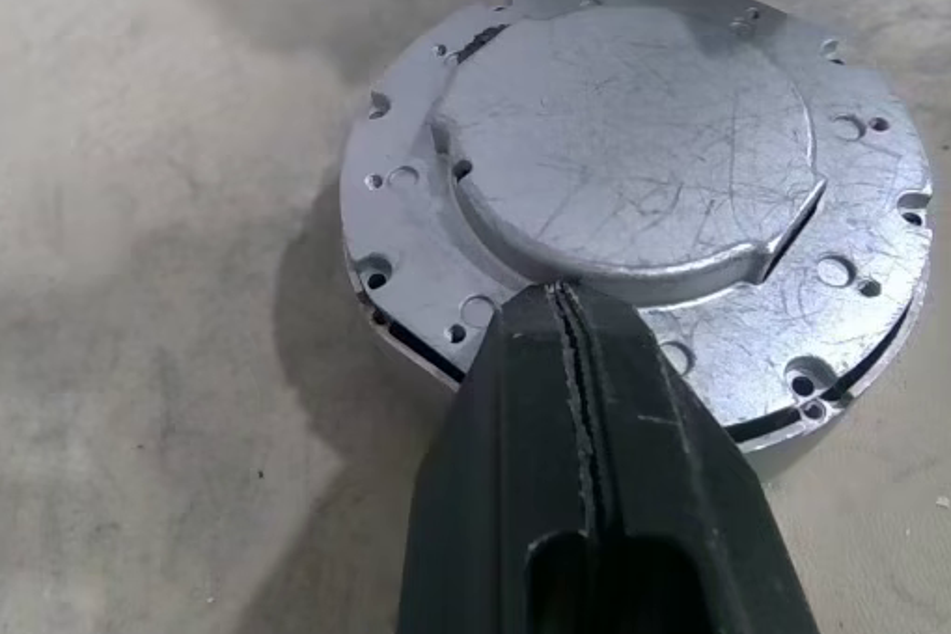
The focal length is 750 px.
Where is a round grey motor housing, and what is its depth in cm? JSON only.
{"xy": [657, 142], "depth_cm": 11.3}
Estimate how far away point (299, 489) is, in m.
0.127
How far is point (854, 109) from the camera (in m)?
0.121
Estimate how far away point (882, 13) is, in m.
0.190
